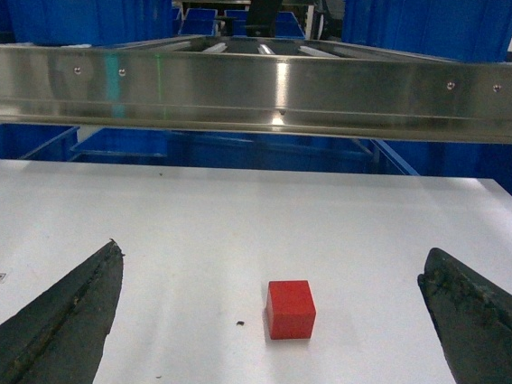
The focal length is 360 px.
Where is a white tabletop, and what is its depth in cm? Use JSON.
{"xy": [213, 212], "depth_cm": 46.3}
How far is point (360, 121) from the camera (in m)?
0.497
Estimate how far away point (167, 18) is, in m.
1.205
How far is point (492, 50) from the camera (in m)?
0.889
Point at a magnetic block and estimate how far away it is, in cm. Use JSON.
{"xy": [290, 308], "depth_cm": 29.6}
